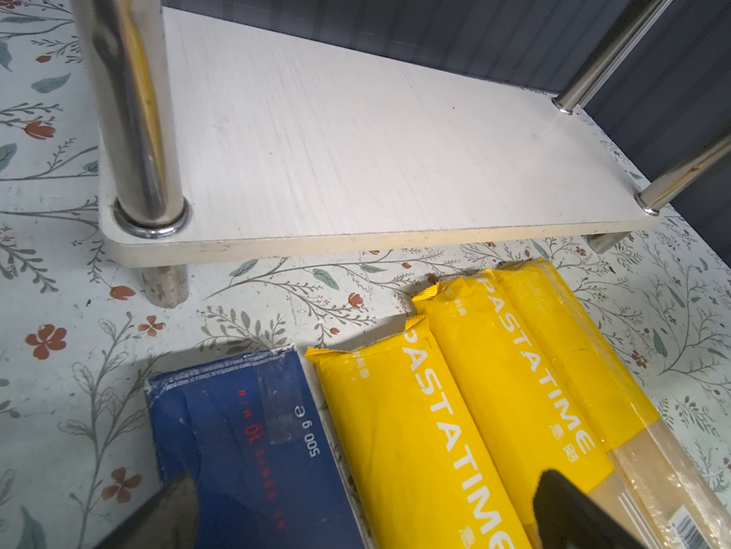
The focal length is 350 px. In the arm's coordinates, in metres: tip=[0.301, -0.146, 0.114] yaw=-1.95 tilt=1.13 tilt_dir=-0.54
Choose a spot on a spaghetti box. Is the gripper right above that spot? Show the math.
Spaghetti box: pixel (246, 453)
Spot straight below the gripper: (312, 519)
Error right in the image ≈ -0.031 m
Error up in the image ≈ 0.021 m
Image right, in the arm's axes = (cos(yaw), sin(yaw)) = (cos(-1.95), sin(-1.95)) = (-0.370, -0.929)
Image up, in the arm's axes = (-sin(yaw), cos(yaw)) = (0.929, -0.370)
Move = error right × image right + error up × image up = -0.031 × (-0.370, -0.929) + 0.021 × (0.929, -0.370) = (0.031, 0.021) m
New position = tip + move = (0.301, -0.146) + (0.031, 0.021) = (0.332, -0.125) m
Distance to move = √(0.031² + 0.021²) = 0.037 m
Lined up (within 0.02 m)? 0.037 ≥ 0.02, so no
